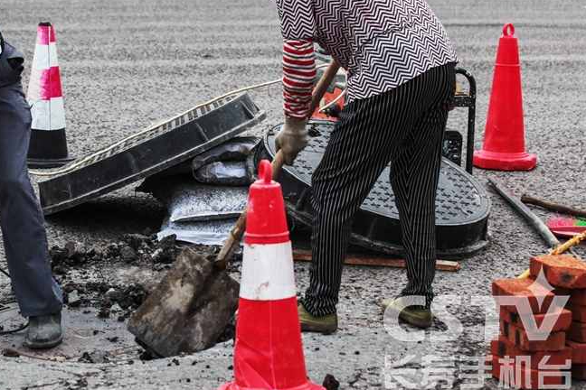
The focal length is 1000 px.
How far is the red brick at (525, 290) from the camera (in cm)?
307.0
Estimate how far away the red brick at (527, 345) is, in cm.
305.1
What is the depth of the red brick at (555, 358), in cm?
308.4
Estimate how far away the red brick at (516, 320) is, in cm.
301.4
